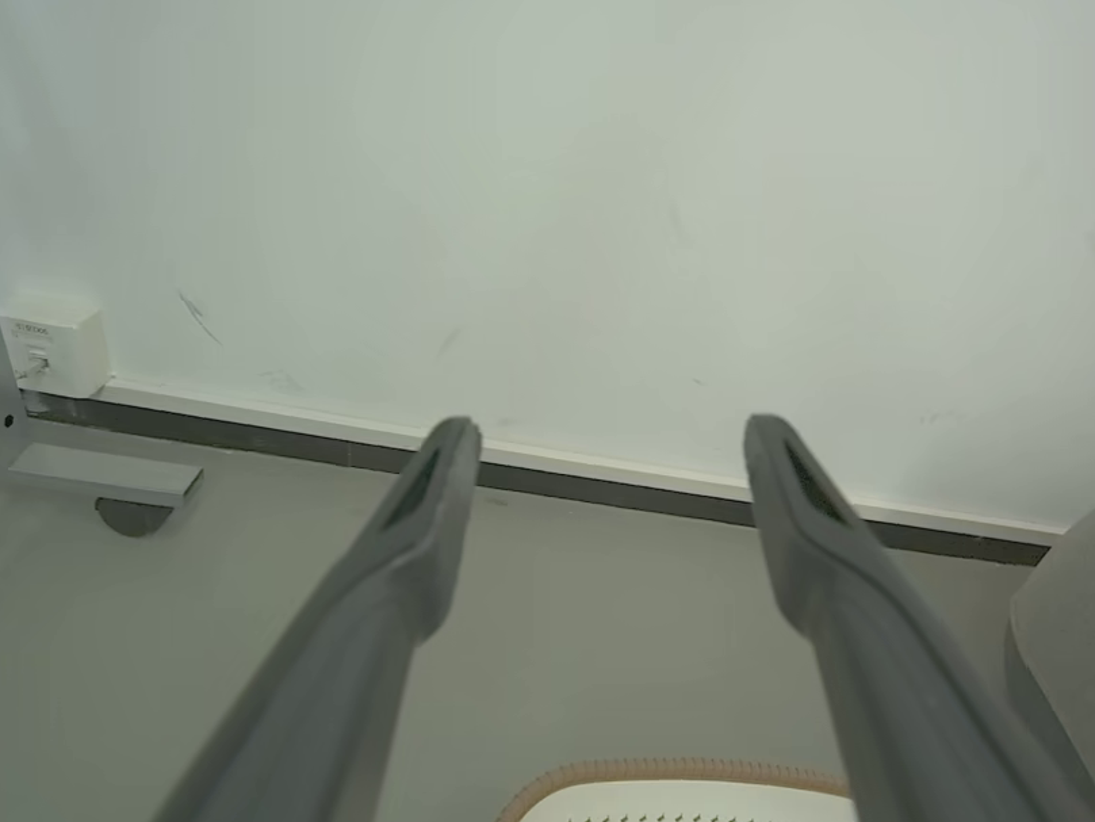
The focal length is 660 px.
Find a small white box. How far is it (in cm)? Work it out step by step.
Position in the image: (54, 343)
Edge pixels: (48, 296), (60, 393)
Apparent size = sqrt((60 - 48)**2 + (393 - 296)**2) = 98 px
Real size ~ 9.9 cm
Distance from the camera = focal length * real size / apparent size = 660 * 9.9 / 98 = 66.7 cm
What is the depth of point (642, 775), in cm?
42.3
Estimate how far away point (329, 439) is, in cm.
74.8
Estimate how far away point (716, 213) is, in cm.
62.4
